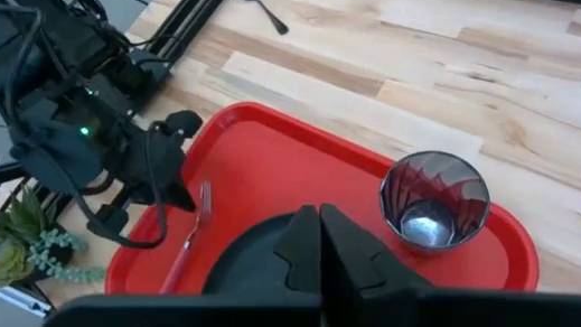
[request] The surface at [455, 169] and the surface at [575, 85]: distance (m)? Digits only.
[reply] 0.238
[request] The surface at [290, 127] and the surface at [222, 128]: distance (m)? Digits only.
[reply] 0.117
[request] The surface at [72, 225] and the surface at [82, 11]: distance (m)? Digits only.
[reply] 0.340
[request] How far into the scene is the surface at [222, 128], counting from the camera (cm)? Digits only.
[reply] 56.6
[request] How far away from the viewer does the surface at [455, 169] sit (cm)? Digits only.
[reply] 33.6
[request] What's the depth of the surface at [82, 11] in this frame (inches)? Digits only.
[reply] 19.9
